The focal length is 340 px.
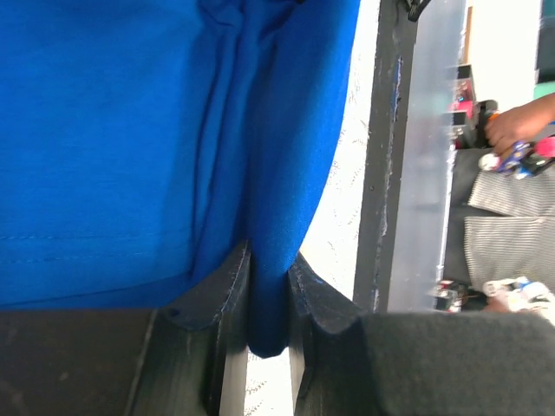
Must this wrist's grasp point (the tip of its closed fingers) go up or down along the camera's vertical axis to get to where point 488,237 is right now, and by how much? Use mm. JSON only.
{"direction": "down", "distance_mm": 50}

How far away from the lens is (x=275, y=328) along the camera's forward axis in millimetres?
119

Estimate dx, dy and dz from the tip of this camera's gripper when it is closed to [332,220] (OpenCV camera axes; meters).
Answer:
(0.052, -0.010, 0.130)

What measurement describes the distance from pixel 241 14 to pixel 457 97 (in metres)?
0.794

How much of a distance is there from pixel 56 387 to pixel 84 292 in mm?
99

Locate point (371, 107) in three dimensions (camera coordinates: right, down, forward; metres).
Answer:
(0.100, -0.103, 0.335)

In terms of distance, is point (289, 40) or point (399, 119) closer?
point (289, 40)

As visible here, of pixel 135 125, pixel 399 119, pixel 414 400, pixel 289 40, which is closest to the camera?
pixel 414 400

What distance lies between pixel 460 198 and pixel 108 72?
0.930m

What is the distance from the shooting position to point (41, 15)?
98mm

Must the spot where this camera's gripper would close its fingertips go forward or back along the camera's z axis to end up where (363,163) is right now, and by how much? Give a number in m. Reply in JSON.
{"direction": "forward", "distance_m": 0.176}

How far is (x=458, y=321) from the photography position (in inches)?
1.30

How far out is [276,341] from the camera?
0.120 metres

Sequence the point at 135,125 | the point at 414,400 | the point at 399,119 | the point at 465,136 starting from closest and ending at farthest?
the point at 414,400
the point at 135,125
the point at 399,119
the point at 465,136

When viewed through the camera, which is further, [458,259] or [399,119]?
[458,259]

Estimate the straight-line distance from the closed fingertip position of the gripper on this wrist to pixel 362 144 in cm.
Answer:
20.7

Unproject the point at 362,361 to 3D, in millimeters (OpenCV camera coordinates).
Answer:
(9, 15, 35)

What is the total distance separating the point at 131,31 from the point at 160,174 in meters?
0.052

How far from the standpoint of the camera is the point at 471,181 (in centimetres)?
86.4

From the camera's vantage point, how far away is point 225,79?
0.504 ft

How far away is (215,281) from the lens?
0.324 feet

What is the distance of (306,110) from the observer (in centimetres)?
13.5

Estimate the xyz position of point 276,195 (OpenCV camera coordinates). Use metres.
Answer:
(0.002, -0.006, 0.131)

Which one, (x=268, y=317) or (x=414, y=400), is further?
(x=268, y=317)

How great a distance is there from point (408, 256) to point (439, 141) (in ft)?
0.856

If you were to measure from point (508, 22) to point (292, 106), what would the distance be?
2.210 m

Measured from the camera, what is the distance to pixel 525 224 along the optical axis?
2.674 feet
